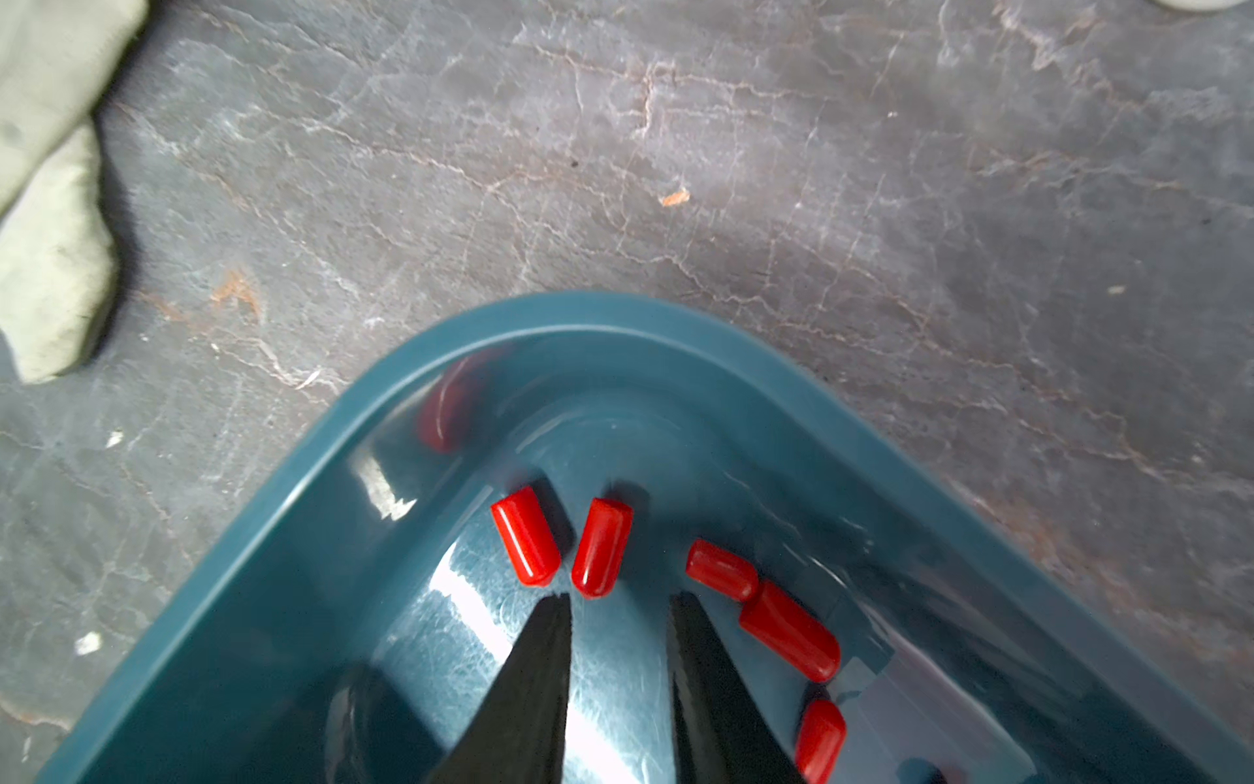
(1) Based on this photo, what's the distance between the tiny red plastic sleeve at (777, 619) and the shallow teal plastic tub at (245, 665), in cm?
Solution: 11
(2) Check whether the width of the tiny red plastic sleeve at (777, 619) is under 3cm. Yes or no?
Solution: yes
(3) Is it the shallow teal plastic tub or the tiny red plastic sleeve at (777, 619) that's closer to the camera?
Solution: shallow teal plastic tub
